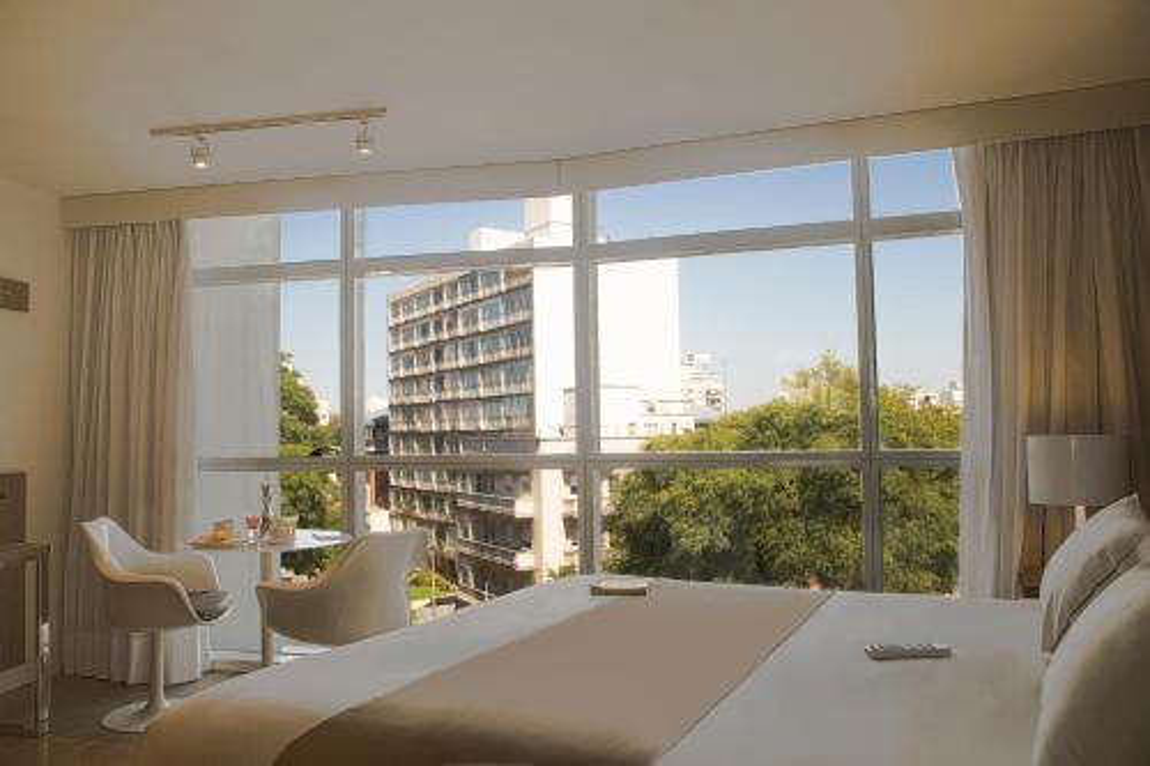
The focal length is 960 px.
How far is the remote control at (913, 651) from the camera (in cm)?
237.7
